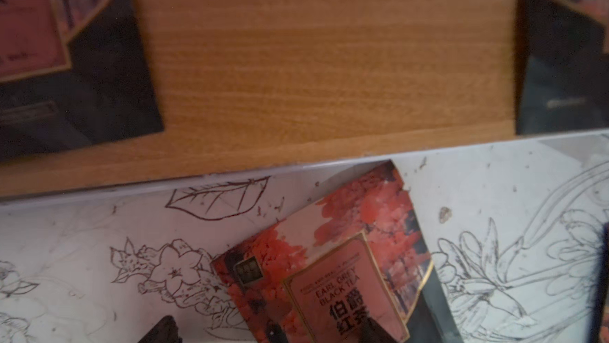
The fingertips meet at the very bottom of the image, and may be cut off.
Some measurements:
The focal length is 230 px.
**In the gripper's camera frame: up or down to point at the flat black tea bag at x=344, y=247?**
up

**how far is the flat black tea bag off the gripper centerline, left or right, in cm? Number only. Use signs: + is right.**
2.9

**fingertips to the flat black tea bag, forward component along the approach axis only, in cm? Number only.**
1.1

